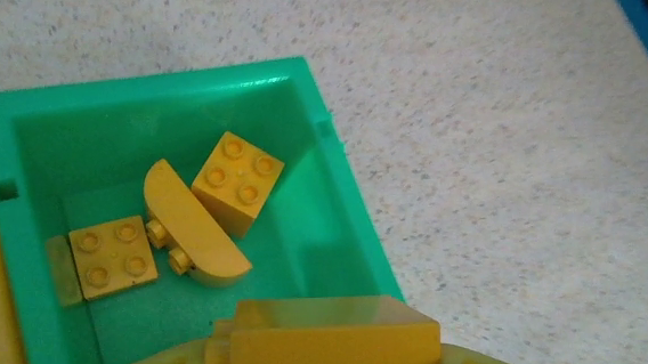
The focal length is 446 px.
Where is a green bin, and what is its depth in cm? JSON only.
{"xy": [336, 149], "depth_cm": 17.8}
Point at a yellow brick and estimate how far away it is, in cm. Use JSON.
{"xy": [336, 348], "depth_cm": 6.9}
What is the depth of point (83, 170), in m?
0.190
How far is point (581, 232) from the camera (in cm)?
31.3
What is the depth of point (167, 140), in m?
0.192
